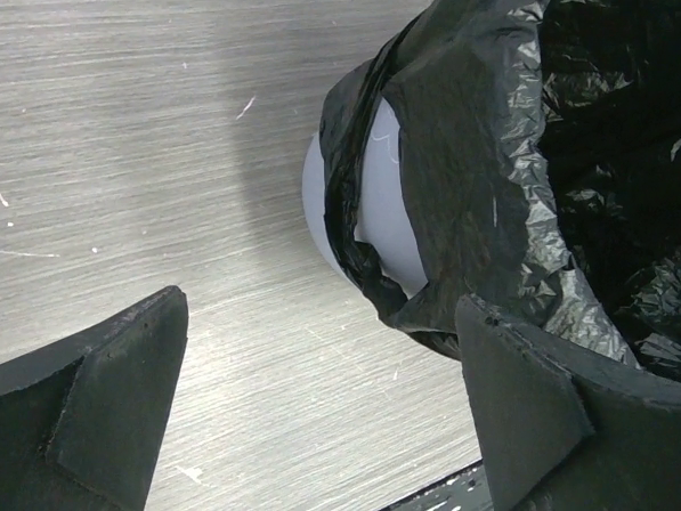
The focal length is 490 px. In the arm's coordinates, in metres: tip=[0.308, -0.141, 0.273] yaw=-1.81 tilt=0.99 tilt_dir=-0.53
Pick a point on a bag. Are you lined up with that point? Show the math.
Bag: pixel (645, 135)
Spot straight below the gripper: (196, 280)
Error right in the picture ≈ 0.257 m
Error up in the picture ≈ 0.096 m
Picture right, in the arm's axes = (cos(yaw), sin(yaw)) = (cos(-1.81), sin(-1.81)) = (-0.237, -0.972)
Picture up, in the arm's axes = (-sin(yaw), cos(yaw)) = (0.972, -0.237)
Move = error right · picture right + error up · picture up = 0.257 · (-0.237, -0.972) + 0.096 · (0.972, -0.237) = (0.032, -0.273) m
Target = tip + move = (0.308, -0.141) + (0.032, -0.273) = (0.340, -0.414) m
Length of the move = √(0.032² + (-0.273)²) = 0.275 m
Lined up (within 0.02 m)? 0.275 ≥ 0.02, so no
